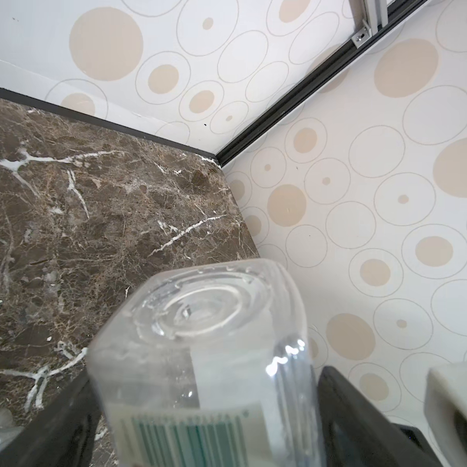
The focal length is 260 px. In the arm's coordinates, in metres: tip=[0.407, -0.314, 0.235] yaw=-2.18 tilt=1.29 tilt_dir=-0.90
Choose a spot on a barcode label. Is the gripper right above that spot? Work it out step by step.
Barcode label: at (183, 436)
Going straight down, the gripper lands at: (10, 434)
Error right in the image ≈ -0.012 m, after correcting for the viewing angle (in raw pixels, the point is right of the landing spot)
Error up in the image ≈ -0.016 m
Image right, in the arm's axes = (cos(yaw), sin(yaw)) = (cos(-2.18), sin(-2.18)) = (-0.572, -0.820)
Image up, in the arm's axes = (-sin(yaw), cos(yaw)) = (0.820, -0.572)
Move = error right × image right + error up × image up = -0.012 × (-0.572, -0.820) + (-0.016) × (0.820, -0.572) = (-0.006, 0.019) m
Goal = tip + move = (0.407, -0.314) + (-0.006, 0.019) = (0.401, -0.295) m
Length of the move = √((-0.006)² + 0.019²) = 0.01992 m
Lined up (within 0.02 m)? 0.01992 < 0.02, so yes
